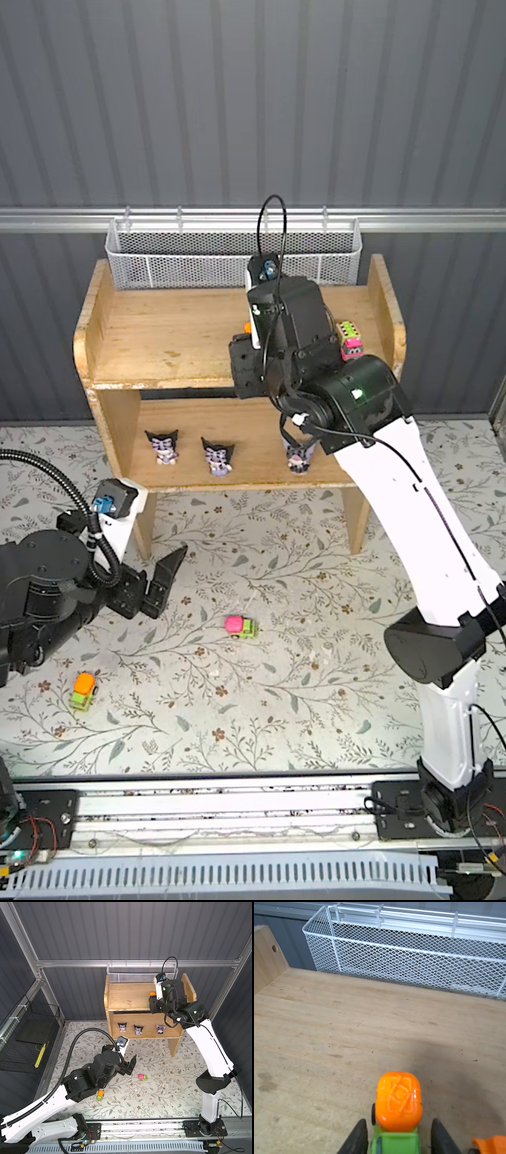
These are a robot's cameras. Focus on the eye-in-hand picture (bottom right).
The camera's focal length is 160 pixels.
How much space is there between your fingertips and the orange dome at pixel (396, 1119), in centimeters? About 2.1 cm.
